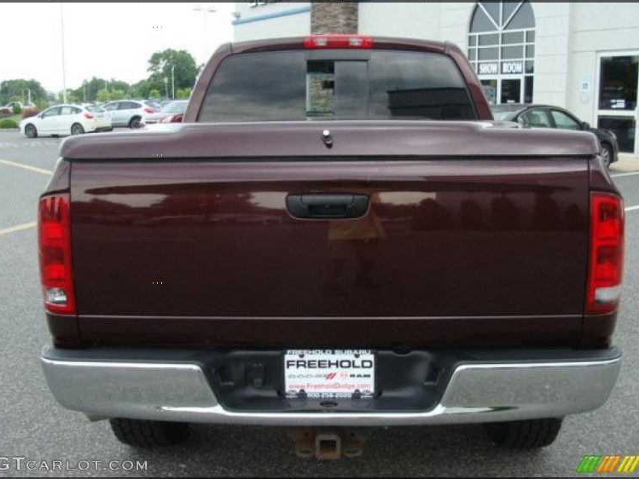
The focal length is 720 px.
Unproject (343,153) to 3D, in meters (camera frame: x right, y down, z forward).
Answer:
(0.08, -0.29, 2.47)

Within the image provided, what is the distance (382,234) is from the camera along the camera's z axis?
8.08 feet

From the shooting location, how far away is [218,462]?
3.34m

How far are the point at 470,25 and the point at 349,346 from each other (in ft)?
74.5

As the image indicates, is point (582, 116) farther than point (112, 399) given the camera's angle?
Yes

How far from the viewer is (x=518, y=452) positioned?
3407mm

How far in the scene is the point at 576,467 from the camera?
3.28 meters

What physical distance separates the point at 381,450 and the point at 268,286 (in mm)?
1348

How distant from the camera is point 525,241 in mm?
2473

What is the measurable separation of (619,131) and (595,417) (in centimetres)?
1756

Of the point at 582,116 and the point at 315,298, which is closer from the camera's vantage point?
the point at 315,298

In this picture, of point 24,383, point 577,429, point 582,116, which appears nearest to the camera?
point 577,429

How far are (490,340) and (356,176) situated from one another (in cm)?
76

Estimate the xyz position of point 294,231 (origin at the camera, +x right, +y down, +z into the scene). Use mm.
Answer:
(-85, -28, 2467)

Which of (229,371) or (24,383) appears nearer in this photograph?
(229,371)

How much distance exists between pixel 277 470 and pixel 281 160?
1534 millimetres

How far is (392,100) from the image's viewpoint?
4.26 meters

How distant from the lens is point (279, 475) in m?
3.23

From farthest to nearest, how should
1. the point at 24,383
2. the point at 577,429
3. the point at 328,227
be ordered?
the point at 24,383 > the point at 577,429 > the point at 328,227

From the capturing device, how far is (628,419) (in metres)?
3.79

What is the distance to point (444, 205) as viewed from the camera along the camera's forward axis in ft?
8.07

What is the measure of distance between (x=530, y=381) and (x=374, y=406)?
0.55 metres

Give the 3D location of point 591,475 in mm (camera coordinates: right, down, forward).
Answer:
(1215, 1053, 3212)
